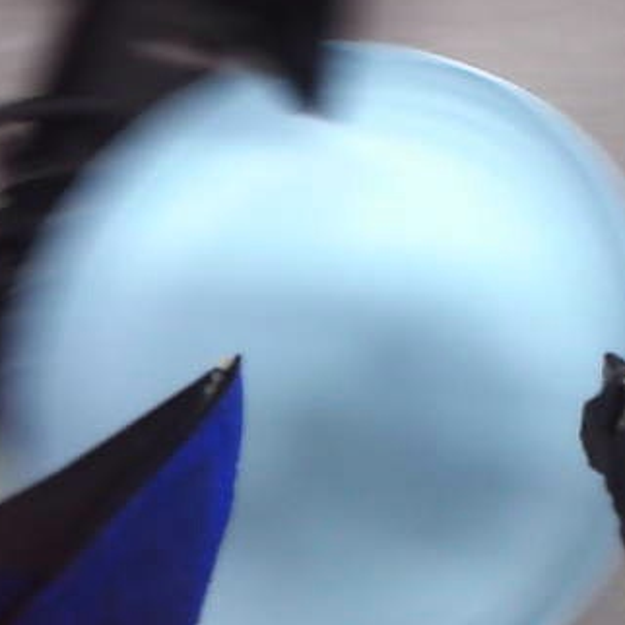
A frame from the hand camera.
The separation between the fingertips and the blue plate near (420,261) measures 196 millimetres.
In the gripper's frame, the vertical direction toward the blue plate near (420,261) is down.
